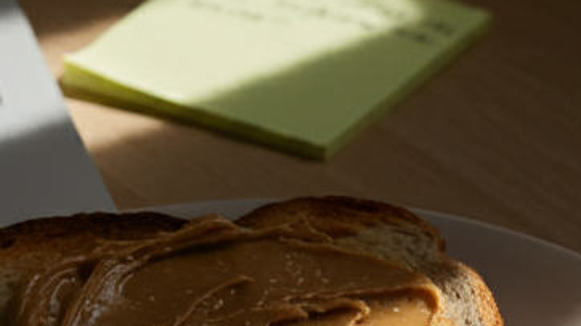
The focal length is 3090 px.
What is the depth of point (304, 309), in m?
0.602
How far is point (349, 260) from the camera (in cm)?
61.9
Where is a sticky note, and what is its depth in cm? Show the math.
Location: (276, 47)
Edge pixels: (66, 61), (483, 31)
Size in pixels = √((483 − 66)² + (61 − 31)²) = 418 px
True size ≈ 10.4 cm
Depth = focal length × true size / size in pixels = 3090 × 10.4 / 418 = 76.9 cm
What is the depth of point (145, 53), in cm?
76.3
